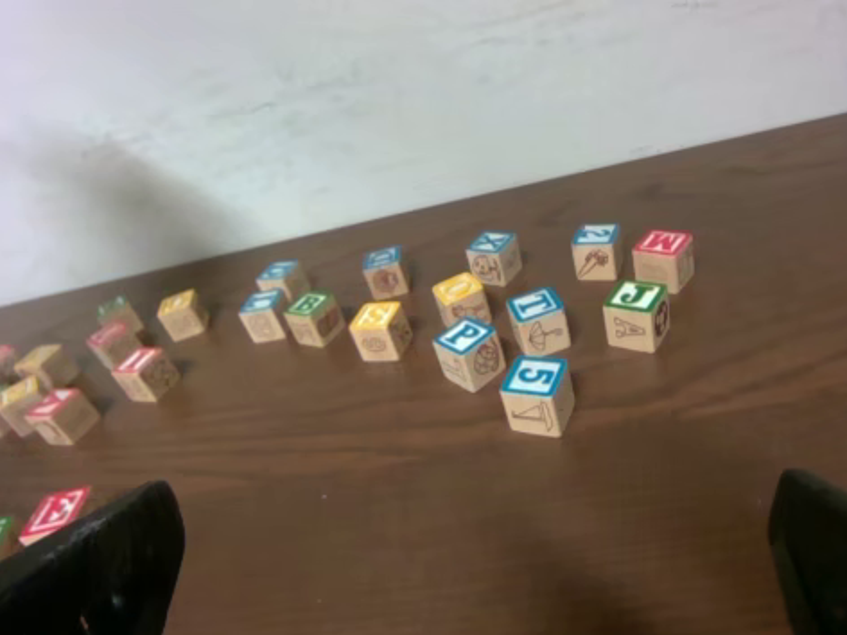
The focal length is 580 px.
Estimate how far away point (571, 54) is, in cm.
53.4
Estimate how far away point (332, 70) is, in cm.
54.7
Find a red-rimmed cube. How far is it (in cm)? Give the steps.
Position in the image: (61, 418)
Edge pixels: (47, 397), (80, 437)
Size in the image = sqrt((80 - 47)^2 + (437 - 397)^2) = 52 px
Real size: about 3.7 cm
Distance = focal length * real size / size in the image = 580 * 3.7 / 52 = 41.3 cm
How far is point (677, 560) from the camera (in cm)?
24.0
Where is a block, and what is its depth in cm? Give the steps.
Position in the image: (535, 386)
Edge pixels: (537, 357), (537, 434)
Size in the image = 434 - 357 = 77 px
Real size: about 4.1 cm
Distance = focal length * real size / size in the image = 580 * 4.1 / 77 = 30.9 cm
